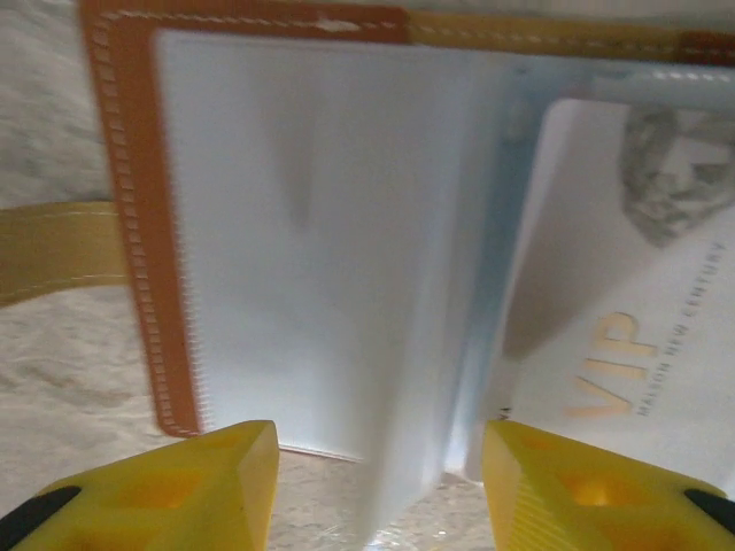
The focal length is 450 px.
left or right of the jaws: the card holder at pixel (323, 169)
Left
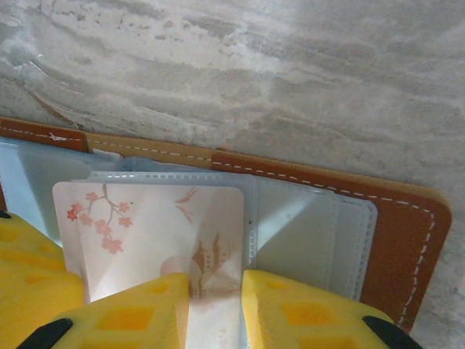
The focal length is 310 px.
left or right of the jaws: the whitish-pink card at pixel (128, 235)
Left
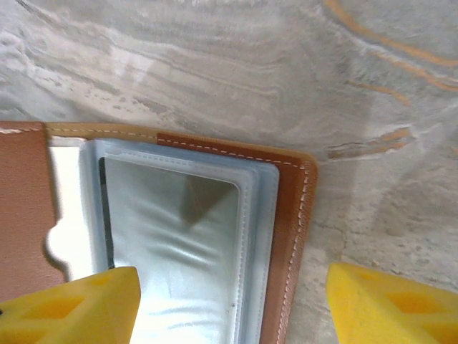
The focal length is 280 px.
left or right of the jaws: the brown cover at pixel (27, 218)
Left
